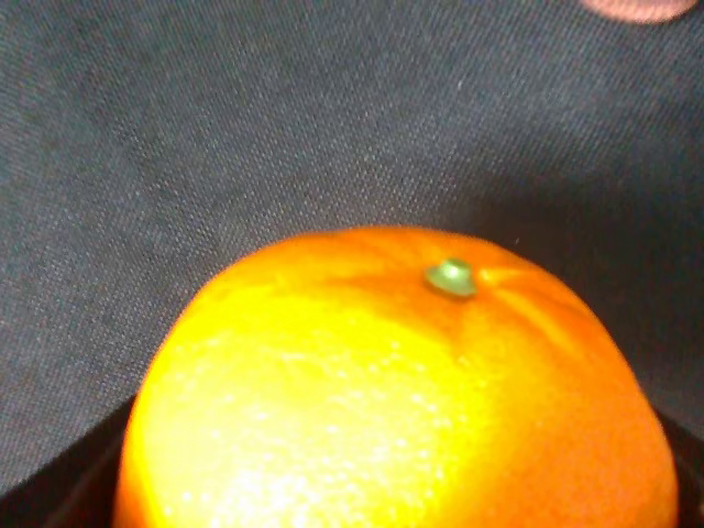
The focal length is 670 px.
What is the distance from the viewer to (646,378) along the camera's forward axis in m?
0.219

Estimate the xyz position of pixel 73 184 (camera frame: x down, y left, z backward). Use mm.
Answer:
(-27, 91, -215)

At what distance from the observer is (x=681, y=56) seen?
187mm

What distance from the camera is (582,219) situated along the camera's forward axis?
0.205m

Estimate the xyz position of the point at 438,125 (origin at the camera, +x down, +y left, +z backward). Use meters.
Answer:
(-0.043, -0.024, -0.201)

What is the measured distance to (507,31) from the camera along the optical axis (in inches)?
7.48

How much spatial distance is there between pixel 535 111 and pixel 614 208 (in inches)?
1.50

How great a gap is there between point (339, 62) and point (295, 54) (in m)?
0.013

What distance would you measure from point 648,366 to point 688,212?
52mm

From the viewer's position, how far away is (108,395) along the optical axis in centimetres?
23.9

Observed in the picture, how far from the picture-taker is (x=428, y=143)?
7.97 inches

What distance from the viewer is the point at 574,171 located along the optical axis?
20.1 cm

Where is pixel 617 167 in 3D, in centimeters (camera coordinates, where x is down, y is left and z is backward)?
(-3.0, -7.7, -19.9)

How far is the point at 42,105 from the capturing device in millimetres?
207

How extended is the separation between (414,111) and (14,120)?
4.87 inches

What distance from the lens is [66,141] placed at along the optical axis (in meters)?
0.211

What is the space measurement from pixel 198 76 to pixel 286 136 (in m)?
0.031

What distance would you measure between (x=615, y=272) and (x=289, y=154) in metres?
0.108
